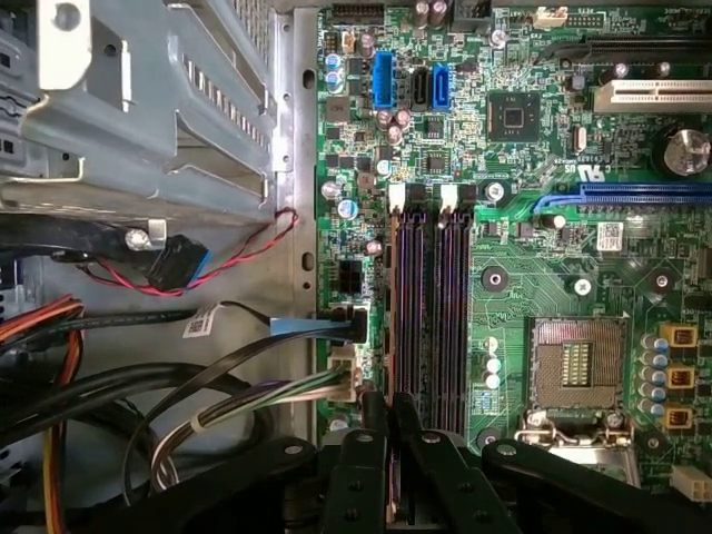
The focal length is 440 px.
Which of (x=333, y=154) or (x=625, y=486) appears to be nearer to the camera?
(x=625, y=486)

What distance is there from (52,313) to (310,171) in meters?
0.121

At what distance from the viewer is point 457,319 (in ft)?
0.632

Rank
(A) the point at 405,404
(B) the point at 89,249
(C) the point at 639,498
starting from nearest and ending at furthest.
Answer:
(C) the point at 639,498
(B) the point at 89,249
(A) the point at 405,404

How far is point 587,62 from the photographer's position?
18.9 centimetres

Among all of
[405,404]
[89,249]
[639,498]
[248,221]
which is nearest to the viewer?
[639,498]

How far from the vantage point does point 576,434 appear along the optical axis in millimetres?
200

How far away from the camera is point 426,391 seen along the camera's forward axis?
195 mm

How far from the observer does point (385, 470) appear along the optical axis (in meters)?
0.098

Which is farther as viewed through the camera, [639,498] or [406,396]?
[406,396]

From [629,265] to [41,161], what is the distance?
0.275 m

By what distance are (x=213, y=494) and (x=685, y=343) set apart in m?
0.203

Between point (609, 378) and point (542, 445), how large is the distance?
0.140 feet

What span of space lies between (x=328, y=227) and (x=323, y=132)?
4.2 cm

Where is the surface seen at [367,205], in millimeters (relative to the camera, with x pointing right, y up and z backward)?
(5, 29, -194)

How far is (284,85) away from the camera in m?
0.204

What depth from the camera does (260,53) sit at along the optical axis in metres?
0.168

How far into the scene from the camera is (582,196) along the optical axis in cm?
18.2

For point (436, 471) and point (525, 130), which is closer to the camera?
point (436, 471)

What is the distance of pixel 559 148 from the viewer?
7.58 inches

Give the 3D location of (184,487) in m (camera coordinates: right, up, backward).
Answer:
(-0.035, -0.044, -0.089)

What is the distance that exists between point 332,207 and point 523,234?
0.280ft

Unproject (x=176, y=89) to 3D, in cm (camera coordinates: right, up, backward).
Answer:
(-3.9, 3.9, -9.3)
